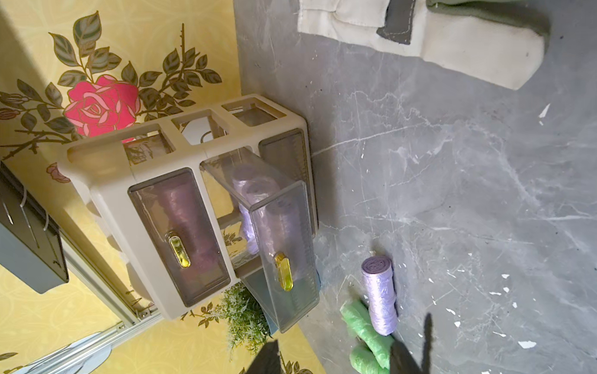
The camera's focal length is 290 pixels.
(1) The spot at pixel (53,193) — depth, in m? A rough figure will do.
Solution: roughly 0.58 meters
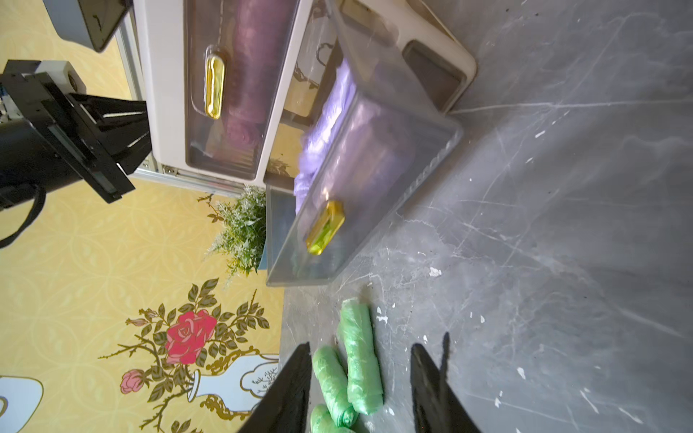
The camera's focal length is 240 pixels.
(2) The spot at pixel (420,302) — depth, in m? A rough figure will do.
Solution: roughly 0.24 meters
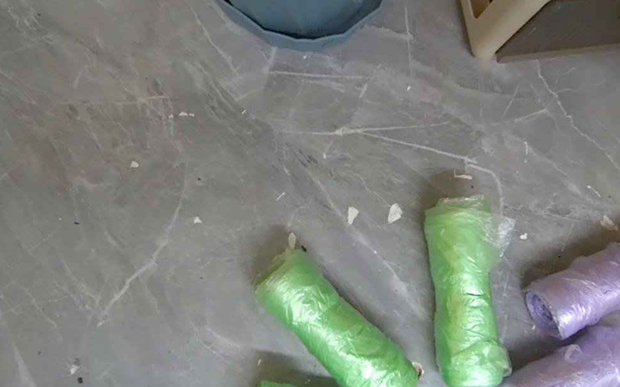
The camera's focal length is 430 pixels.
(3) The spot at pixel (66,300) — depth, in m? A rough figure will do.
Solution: roughly 0.25 meters
